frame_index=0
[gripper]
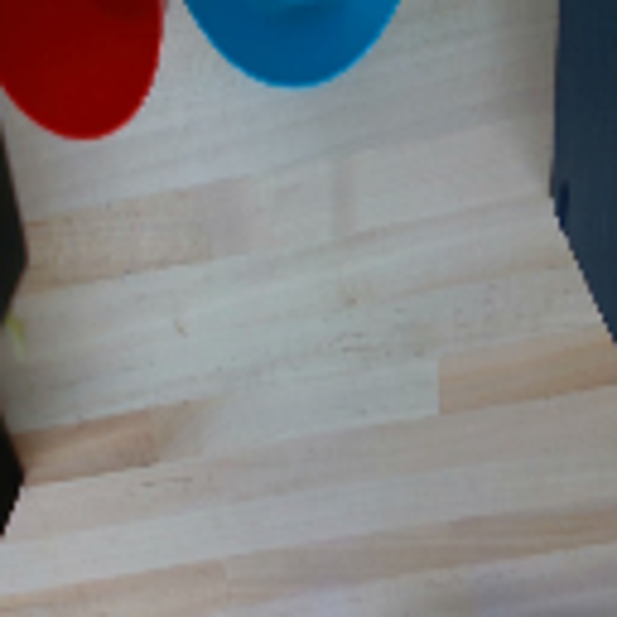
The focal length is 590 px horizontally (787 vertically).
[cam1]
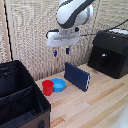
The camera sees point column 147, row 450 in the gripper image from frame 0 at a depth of 16.1 in.
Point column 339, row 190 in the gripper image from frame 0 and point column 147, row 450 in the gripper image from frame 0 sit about 7.5 in from each other.
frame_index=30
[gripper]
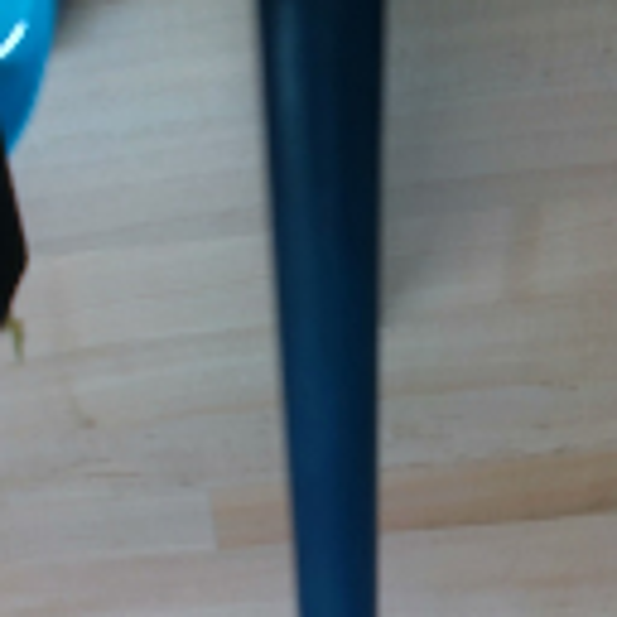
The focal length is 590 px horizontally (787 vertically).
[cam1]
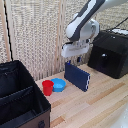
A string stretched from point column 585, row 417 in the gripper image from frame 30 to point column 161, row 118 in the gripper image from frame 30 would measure 8.7 in.
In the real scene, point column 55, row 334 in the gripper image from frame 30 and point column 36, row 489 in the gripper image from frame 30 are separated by 3.0 in, point to point.
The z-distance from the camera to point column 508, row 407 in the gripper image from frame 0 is 15.7 in.
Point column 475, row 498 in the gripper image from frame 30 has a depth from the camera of 12.4 in.
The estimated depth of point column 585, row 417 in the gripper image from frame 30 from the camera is 11.5 in.
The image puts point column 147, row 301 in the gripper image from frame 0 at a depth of 14.4 in.
